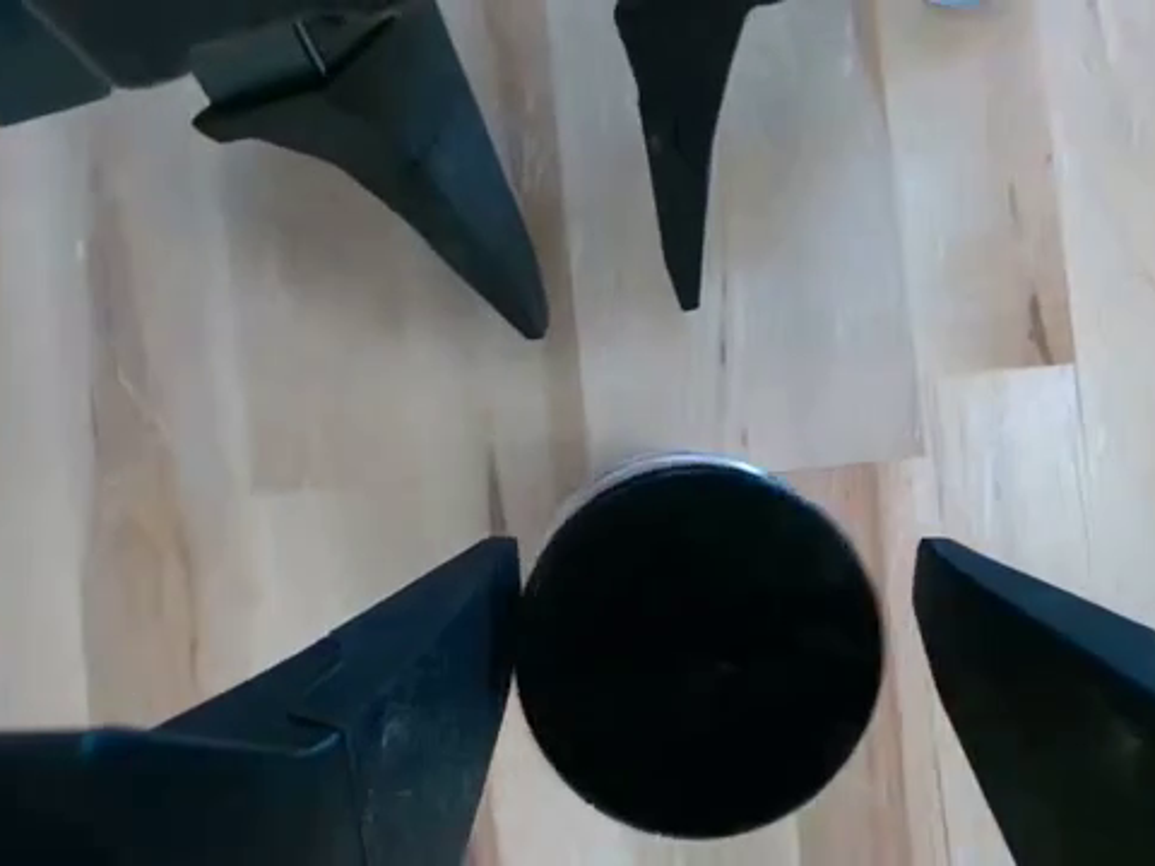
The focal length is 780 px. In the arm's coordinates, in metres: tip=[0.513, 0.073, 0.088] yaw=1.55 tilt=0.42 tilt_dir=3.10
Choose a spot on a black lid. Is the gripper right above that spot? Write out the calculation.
Black lid: at (701, 648)
Where the gripper would land: (720, 568)
Offset right in the picture ≈ -0.003 m
Offset up in the picture ≈ -0.011 m
Picture right, in the arm's axes = (cos(yaw), sin(yaw)) = (cos(1.55), sin(1.55)) = (0.021, 1.000)
Picture up, in the arm's axes = (-sin(yaw), cos(yaw)) = (-1.000, 0.021)
Move = offset right × picture right + offset up × picture up = -0.003 × (0.021, 1.000) + (-0.011) × (-1.000, 0.021) = (0.011, -0.003) m
Target = tip + move = (0.513, 0.073) + (0.011, -0.003) = (0.524, 0.070) m
Length of the move = √(0.011² + (-0.003)²) = 0.011 m
Lined up (within 0.02 m)? 0.011 < 0.02, so yes
